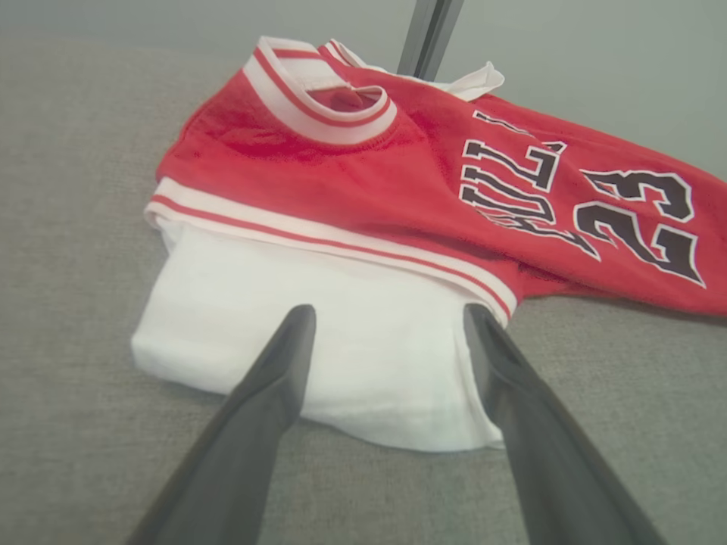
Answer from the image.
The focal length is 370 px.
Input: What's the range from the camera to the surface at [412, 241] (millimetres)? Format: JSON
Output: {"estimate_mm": 163}
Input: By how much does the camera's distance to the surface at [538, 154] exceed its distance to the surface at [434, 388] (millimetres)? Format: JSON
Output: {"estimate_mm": 106}
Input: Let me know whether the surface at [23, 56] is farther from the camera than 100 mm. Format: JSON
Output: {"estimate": true}
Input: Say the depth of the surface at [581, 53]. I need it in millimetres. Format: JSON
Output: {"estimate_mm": 603}
